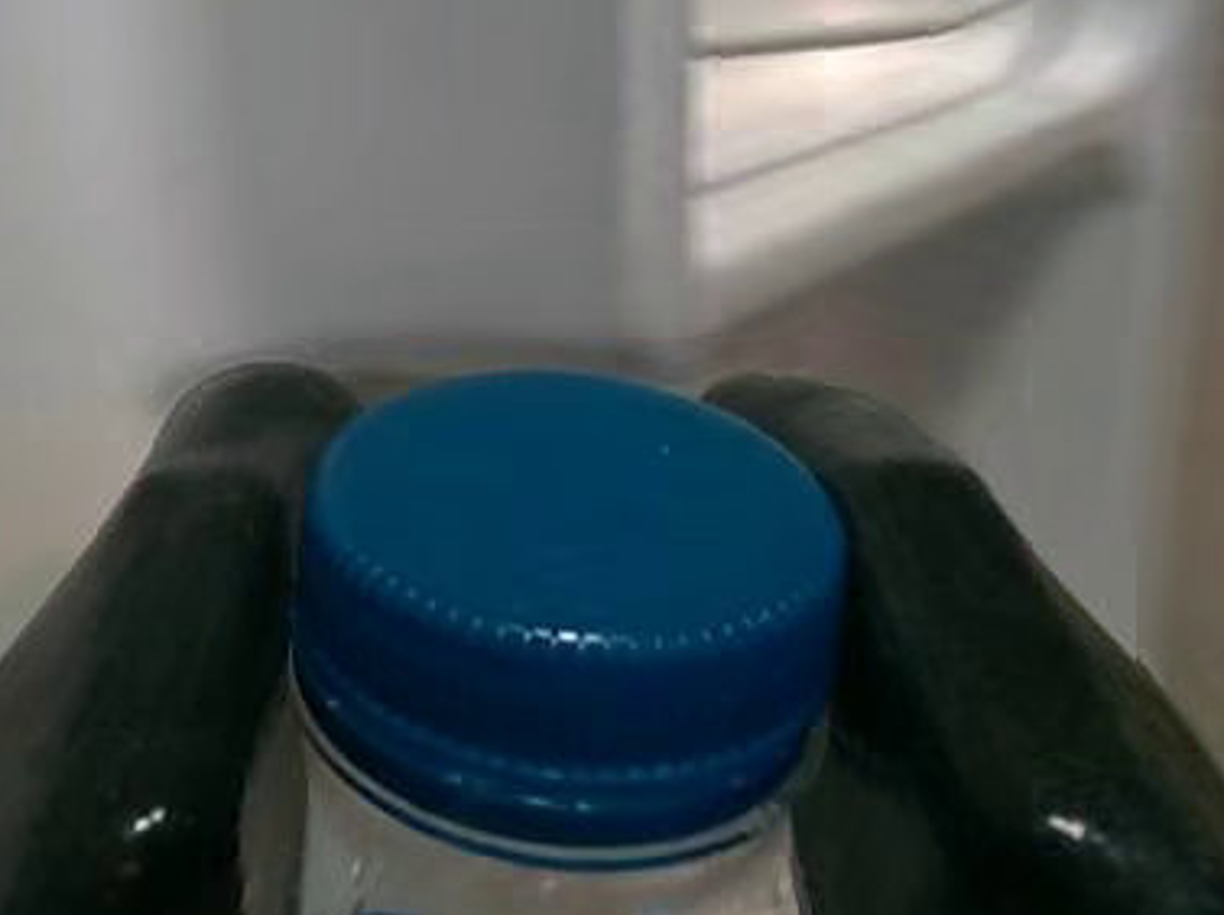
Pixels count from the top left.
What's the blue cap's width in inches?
1.1 inches.

